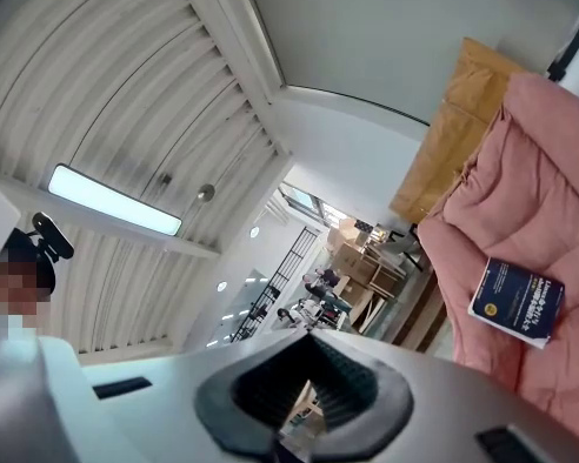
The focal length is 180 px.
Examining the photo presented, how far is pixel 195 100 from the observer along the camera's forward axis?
1.229 meters

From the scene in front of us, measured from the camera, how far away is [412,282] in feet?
5.210

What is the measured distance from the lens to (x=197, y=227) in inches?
76.04

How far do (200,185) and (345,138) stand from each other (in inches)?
57.66

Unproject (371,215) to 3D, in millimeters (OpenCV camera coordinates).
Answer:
(1194, -242, 2439)

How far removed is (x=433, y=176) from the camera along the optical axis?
105.2 centimetres

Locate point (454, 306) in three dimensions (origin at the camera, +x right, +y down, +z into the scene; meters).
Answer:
(0.435, 0.197, 0.334)

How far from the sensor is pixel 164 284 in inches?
72.36

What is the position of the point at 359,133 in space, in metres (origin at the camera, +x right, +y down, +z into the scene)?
(0.554, -0.810, 1.285)

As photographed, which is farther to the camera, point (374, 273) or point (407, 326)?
point (374, 273)

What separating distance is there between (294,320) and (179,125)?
3.131 m

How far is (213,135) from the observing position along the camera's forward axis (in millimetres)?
1552

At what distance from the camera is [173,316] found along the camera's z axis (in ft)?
7.084

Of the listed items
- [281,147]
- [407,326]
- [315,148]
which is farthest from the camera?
[281,147]

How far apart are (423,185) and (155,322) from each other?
3.334m

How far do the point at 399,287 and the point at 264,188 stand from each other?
2073 millimetres

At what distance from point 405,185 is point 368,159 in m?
0.406

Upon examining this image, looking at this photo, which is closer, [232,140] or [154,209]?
[154,209]

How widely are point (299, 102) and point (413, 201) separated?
1.379 meters

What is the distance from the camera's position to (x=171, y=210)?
1.576 metres

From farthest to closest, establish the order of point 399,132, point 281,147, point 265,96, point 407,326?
point 281,147
point 265,96
point 407,326
point 399,132

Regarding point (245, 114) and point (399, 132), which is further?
point (245, 114)

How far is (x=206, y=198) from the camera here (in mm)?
1471
